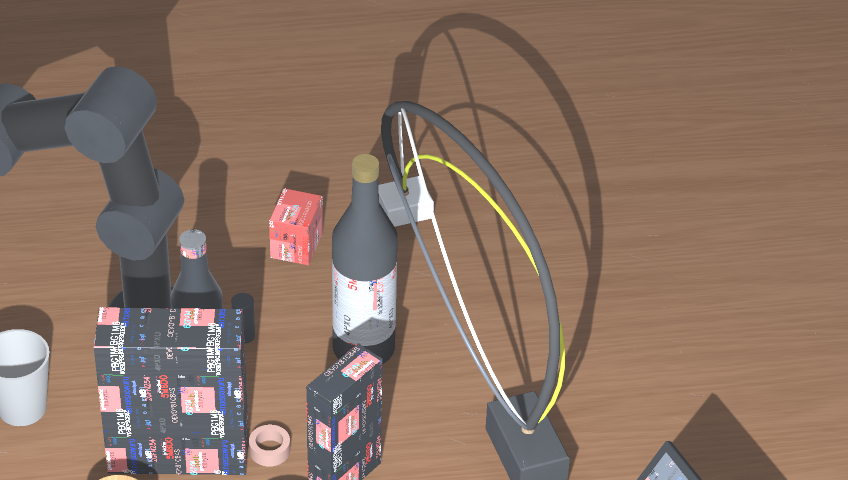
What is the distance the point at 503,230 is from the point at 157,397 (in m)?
0.591

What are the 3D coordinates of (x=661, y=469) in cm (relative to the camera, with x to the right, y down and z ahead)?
(25.3, 24.5, 243.1)

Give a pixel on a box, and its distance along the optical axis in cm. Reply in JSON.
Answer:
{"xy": [345, 417], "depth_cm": 251.4}

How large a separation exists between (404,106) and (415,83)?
428 millimetres

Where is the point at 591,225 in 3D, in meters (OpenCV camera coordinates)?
(0.216, -0.019, 2.935)

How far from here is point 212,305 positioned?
261.8 cm

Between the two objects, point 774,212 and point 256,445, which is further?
point 774,212

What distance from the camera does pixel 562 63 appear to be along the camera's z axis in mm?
3166

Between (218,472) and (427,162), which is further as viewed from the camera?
(427,162)

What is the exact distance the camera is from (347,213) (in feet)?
8.572

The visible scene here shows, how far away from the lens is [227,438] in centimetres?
257.9

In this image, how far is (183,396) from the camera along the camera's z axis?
8.296 ft

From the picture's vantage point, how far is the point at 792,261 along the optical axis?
2.897 m

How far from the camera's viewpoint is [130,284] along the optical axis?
269.8 centimetres

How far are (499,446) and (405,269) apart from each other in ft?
1.068

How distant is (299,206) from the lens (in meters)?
2.851

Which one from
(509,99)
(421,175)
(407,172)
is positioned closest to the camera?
(421,175)

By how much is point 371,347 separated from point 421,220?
26.5 centimetres
